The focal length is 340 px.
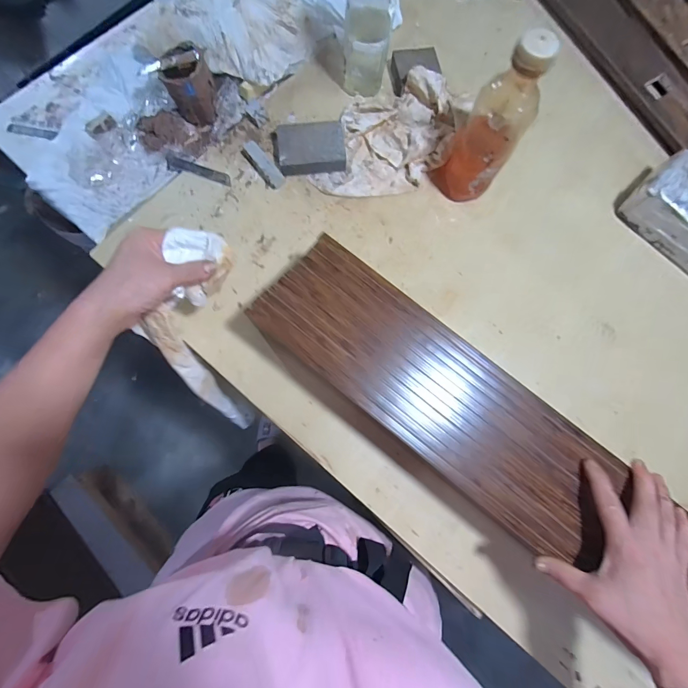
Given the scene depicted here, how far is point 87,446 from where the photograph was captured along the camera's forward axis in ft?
3.859

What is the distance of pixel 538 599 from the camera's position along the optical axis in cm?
42.0

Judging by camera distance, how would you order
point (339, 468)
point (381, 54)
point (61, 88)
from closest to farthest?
point (339, 468), point (381, 54), point (61, 88)

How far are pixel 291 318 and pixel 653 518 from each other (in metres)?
0.419

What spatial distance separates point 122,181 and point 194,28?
0.245m

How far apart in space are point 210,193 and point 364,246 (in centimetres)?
24.0

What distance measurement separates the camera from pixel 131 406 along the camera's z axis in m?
1.256

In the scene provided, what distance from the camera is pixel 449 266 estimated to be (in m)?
0.504

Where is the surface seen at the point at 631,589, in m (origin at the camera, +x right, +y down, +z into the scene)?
(0.251, 0.214, 0.297)

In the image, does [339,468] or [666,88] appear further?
[666,88]

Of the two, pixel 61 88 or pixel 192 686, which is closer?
pixel 192 686

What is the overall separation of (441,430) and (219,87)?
60.2 centimetres

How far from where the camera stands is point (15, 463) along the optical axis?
272 millimetres

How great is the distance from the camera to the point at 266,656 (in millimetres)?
181

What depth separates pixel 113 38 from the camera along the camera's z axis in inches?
21.95

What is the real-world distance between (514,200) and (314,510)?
1.708 feet

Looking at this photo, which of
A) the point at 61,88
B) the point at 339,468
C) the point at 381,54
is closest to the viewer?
the point at 339,468

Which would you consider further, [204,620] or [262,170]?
[262,170]

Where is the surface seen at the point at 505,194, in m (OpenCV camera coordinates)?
(0.245, -0.228, 0.519)

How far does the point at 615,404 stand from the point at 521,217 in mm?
298

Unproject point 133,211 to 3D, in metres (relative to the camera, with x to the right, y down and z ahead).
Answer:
(-0.306, -0.191, 0.495)

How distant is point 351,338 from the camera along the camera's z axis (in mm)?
384

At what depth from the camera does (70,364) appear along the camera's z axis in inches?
11.40
